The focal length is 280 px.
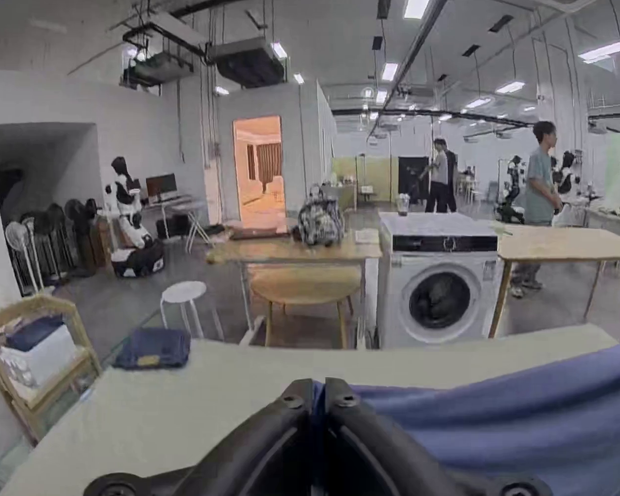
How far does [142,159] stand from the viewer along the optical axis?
15.000 ft

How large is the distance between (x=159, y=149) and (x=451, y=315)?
581.6 centimetres

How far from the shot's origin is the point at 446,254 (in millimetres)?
1275

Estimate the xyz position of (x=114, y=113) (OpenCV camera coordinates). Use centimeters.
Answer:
(-342.4, -239.0, 381.1)

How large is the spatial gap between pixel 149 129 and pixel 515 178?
778.7 cm

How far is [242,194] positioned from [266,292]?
5115mm

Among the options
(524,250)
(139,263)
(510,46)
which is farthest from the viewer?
(510,46)

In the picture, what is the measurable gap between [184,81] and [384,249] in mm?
5877

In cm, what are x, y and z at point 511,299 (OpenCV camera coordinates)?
(203.1, 50.5, 233.5)

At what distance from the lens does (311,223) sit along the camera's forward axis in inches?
61.75

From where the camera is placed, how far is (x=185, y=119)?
5.203m

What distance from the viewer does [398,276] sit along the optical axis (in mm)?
1351

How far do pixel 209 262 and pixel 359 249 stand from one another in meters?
0.812

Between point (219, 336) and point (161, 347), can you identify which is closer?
point (161, 347)

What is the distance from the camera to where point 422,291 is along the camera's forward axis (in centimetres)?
139.8

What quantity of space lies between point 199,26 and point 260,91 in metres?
2.007

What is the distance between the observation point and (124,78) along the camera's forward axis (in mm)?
4053

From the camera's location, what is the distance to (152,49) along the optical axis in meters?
3.800

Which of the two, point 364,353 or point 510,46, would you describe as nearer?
point 364,353

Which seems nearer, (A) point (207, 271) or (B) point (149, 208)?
(A) point (207, 271)

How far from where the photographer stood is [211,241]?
15.458 ft

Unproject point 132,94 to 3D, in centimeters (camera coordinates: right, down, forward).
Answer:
(-336.8, -295.6, 416.4)

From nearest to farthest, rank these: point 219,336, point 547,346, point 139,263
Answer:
1. point 547,346
2. point 219,336
3. point 139,263
